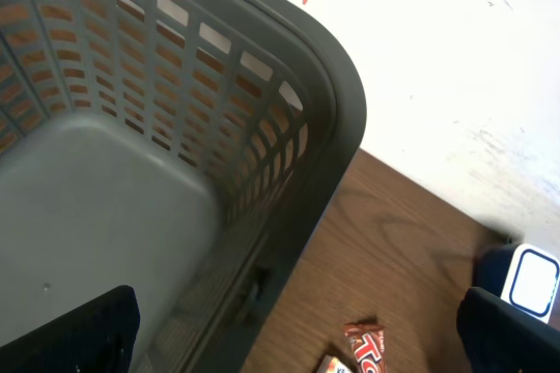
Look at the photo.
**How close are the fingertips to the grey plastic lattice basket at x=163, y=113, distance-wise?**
About 12 inches

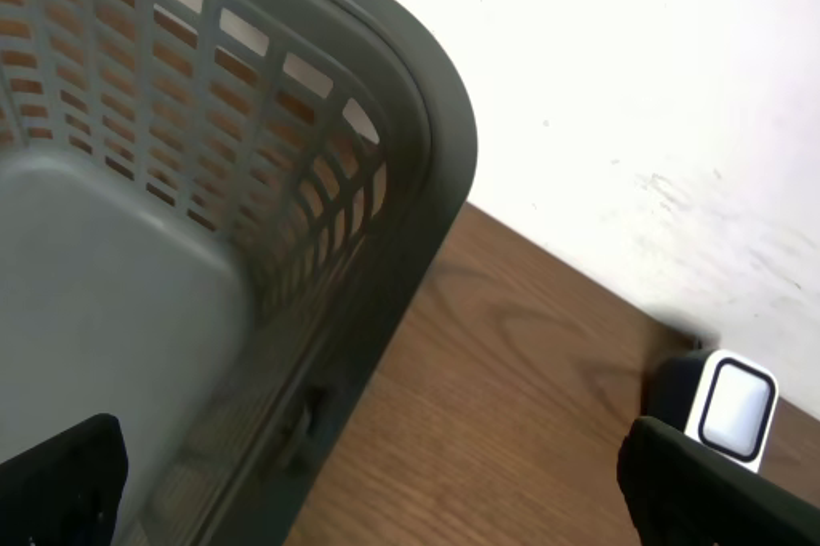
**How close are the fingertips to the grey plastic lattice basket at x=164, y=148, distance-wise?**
About 12 inches

